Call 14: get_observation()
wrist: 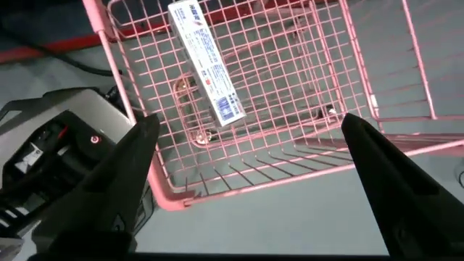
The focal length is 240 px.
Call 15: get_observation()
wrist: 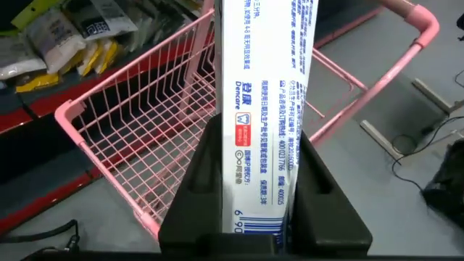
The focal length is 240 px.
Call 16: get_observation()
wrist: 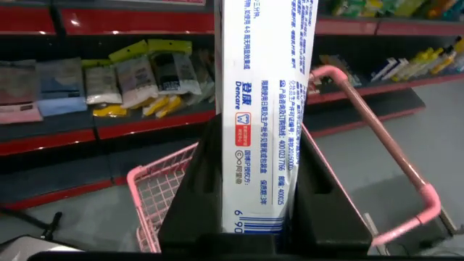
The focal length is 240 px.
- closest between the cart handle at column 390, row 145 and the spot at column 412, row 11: cart handle at column 390, row 145
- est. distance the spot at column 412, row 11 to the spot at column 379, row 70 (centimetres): 36.2
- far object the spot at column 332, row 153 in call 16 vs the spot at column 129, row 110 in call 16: spot at column 332, row 153 in call 16
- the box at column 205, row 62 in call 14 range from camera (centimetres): 35.7
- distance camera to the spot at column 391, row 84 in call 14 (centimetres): 109.0
